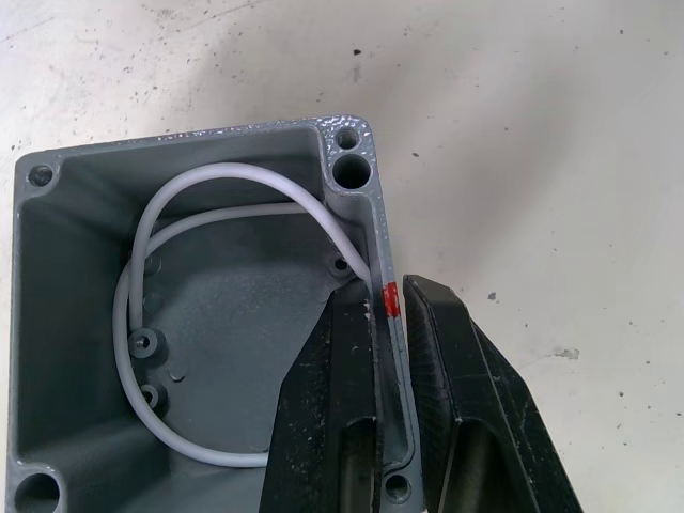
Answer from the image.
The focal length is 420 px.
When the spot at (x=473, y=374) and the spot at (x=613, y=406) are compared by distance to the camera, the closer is the spot at (x=473, y=374).
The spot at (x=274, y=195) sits 10.8 centimetres from the camera.
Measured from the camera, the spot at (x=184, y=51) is 14.1 centimetres away.
